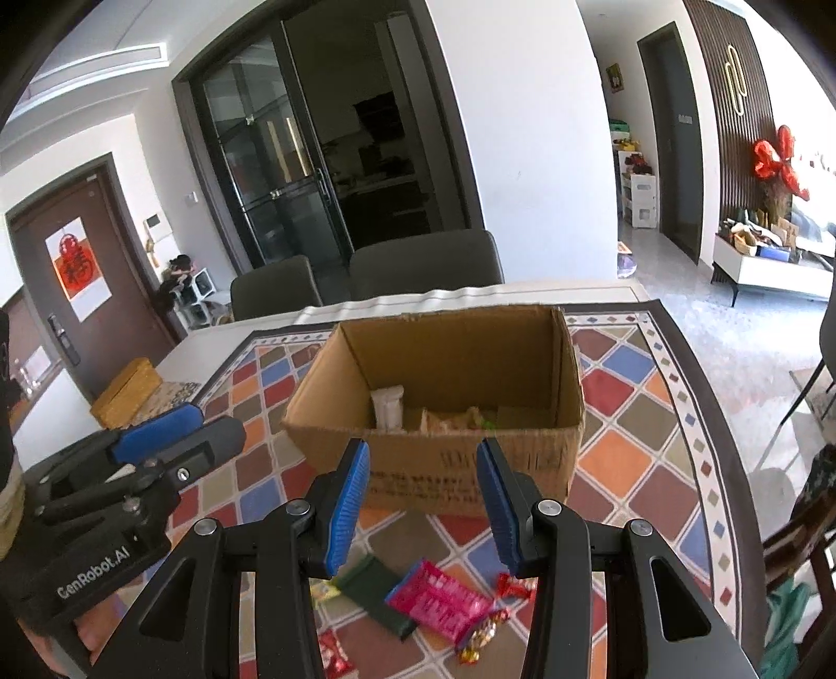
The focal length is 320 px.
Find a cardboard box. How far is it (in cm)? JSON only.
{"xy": [509, 361], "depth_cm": 32.9}
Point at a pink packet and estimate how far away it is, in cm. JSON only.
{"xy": [428, 595], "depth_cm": 21.8}
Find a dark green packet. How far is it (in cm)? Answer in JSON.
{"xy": [370, 581], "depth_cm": 24.8}
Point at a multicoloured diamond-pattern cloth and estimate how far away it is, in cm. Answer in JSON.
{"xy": [648, 463], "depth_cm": 27.3}
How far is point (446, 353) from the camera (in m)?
0.340
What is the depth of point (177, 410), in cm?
13.3
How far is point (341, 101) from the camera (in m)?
2.586
